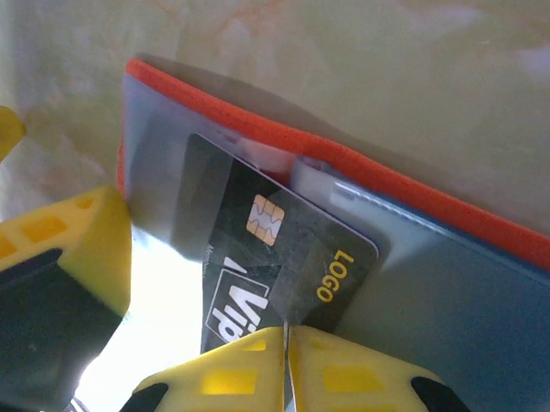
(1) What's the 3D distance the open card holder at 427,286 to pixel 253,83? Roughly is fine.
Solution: ~6 centimetres
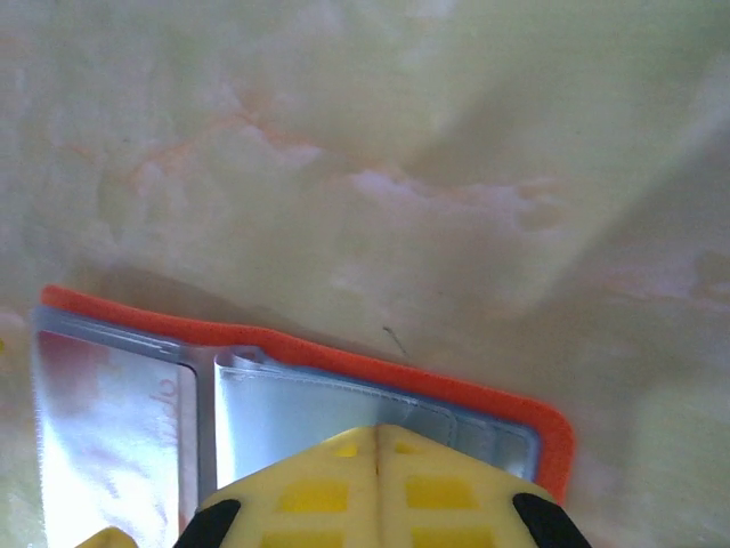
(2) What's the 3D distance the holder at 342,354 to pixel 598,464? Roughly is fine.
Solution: ~6 centimetres
